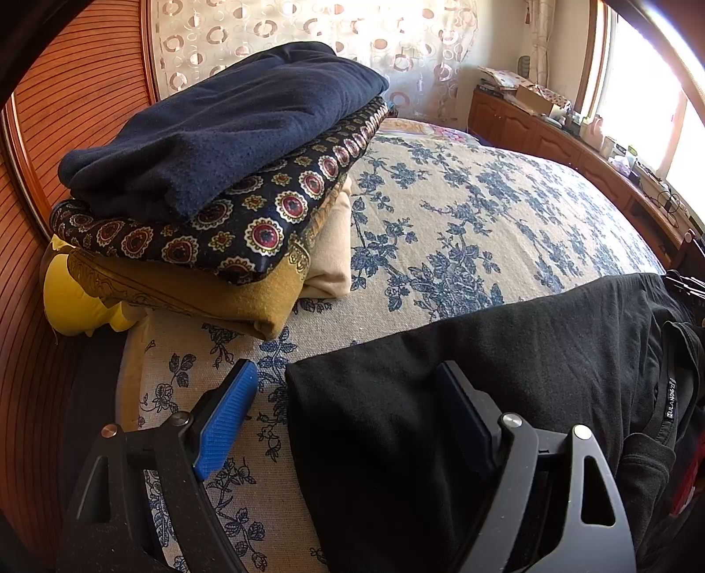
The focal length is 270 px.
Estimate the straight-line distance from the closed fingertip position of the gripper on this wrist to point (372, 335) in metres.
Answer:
0.02

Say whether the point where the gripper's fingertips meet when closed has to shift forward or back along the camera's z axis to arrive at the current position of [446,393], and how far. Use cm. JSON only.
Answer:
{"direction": "back", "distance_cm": 3.4}

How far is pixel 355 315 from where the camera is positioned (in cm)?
14.1

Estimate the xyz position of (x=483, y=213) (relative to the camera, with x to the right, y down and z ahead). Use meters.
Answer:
(0.120, -0.072, 0.208)

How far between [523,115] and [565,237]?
70.32 inches

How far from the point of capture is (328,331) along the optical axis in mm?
135

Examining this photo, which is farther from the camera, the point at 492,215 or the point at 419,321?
the point at 492,215

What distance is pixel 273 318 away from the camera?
0.347 feet

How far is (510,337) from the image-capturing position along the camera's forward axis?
0.12m

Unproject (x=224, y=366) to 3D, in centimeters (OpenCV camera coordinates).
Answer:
(-5.9, 3.4, 11.9)

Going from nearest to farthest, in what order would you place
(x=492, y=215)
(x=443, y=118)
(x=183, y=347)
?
1. (x=183, y=347)
2. (x=492, y=215)
3. (x=443, y=118)

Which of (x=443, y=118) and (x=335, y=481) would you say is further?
(x=443, y=118)

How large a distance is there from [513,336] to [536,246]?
128mm

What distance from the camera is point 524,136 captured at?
1274mm

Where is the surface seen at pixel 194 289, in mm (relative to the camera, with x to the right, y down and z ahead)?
(-62, -3, 99)

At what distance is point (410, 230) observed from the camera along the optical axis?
0.18 meters

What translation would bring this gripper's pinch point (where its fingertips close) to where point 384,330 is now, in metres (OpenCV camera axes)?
(0.020, -0.017, 0.006)

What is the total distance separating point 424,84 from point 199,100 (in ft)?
6.82

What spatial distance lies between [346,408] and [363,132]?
17.8cm

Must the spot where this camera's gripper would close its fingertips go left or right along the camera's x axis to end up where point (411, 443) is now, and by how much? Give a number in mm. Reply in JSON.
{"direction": "right", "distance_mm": 25}

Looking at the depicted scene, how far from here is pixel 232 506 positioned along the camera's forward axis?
3.13 inches

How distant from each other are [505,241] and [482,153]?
0.660ft

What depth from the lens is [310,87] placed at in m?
0.13

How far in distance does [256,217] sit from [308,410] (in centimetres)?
7.6

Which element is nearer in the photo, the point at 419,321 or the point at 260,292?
the point at 260,292

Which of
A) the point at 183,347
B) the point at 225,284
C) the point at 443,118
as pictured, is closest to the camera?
the point at 225,284

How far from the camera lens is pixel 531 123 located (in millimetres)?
1169
